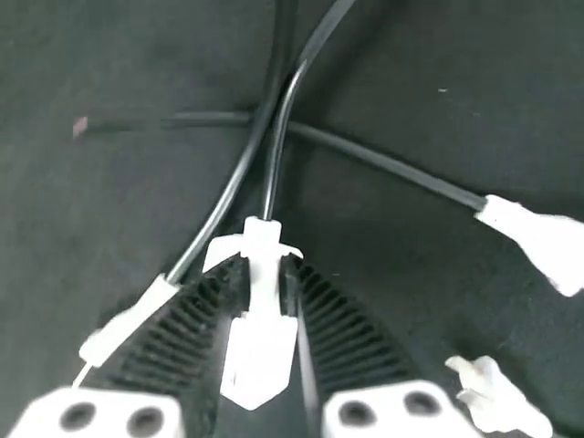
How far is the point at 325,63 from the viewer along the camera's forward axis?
0.121m

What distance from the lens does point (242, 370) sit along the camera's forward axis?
0.128 metres

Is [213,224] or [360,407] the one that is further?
[213,224]

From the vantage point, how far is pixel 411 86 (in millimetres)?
120

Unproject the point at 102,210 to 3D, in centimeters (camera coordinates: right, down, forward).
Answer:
(-5.9, -0.1, 13.4)

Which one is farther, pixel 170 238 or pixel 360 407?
pixel 170 238

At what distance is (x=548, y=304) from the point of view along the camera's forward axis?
0.461ft

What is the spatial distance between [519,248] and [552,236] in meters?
0.010

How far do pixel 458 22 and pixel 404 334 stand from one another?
3.95 inches

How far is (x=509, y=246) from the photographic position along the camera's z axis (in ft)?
0.443

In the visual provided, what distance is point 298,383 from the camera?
153 millimetres

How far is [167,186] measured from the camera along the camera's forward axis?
0.131 m

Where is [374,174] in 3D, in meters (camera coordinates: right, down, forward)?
(0.027, -0.012, 0.129)

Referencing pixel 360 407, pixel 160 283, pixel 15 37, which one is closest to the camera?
pixel 360 407

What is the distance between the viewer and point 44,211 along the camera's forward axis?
13.4cm

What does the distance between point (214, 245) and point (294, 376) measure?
58mm

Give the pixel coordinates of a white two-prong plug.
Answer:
(260, 342)

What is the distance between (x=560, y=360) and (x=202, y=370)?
131 millimetres
